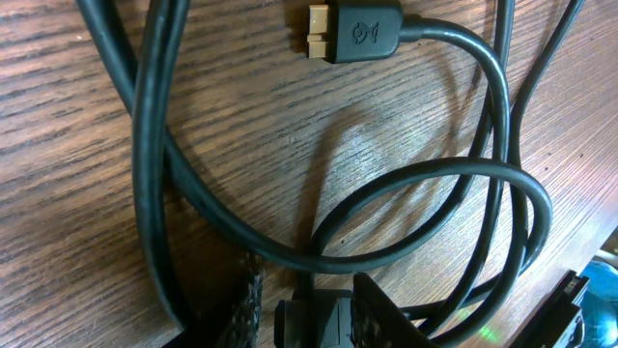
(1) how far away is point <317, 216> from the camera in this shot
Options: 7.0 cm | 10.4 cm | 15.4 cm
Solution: 10.4 cm
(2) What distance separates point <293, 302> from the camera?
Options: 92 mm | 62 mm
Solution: 92 mm
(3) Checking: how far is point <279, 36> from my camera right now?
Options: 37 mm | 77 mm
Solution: 77 mm
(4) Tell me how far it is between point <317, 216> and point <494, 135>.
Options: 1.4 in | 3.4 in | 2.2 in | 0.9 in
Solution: 3.4 in
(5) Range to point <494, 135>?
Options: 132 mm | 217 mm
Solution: 132 mm
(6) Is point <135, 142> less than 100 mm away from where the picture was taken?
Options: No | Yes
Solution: Yes
